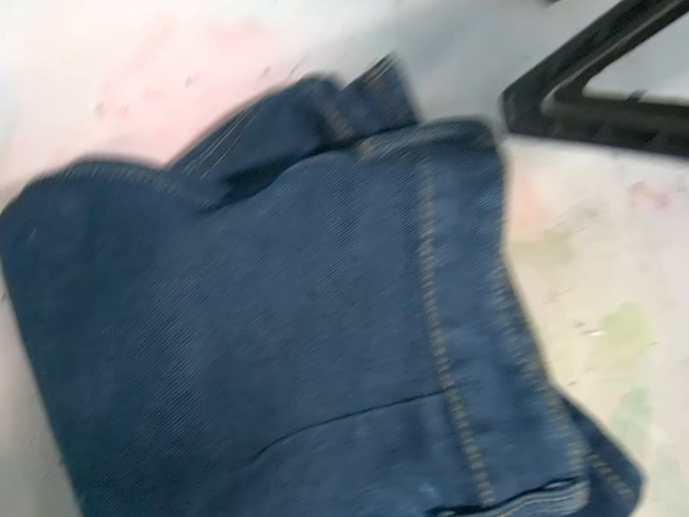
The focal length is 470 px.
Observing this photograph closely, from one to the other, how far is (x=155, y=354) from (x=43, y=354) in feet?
0.152

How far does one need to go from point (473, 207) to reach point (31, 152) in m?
0.219

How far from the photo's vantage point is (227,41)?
0.982 ft

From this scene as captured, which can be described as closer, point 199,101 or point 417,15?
point 199,101

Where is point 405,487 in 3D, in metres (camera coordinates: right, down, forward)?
(0.024, 0.086, 0.185)

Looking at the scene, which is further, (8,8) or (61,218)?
(8,8)

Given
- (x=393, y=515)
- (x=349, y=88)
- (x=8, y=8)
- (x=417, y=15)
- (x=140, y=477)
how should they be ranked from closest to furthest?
(x=140, y=477)
(x=393, y=515)
(x=349, y=88)
(x=8, y=8)
(x=417, y=15)

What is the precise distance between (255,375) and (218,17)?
0.223 metres

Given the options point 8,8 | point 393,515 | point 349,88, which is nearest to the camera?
point 393,515

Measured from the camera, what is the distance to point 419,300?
20.5 cm

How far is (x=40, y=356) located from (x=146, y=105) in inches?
6.01

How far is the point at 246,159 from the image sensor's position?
0.241 metres

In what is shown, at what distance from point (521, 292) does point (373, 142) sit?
0.446 feet

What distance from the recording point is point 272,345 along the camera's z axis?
179 mm

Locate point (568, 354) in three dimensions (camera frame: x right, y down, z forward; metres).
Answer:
(0.122, 0.053, 0.285)

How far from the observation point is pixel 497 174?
0.219 metres

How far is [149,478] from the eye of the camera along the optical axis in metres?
0.156

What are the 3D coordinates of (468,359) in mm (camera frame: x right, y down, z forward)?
(50, 41, 206)

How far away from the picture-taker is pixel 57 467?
180mm

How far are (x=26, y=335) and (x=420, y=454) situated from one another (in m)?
0.164

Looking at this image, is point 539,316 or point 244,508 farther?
point 539,316

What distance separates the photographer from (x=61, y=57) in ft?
0.858

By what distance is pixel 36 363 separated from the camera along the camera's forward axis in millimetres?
164
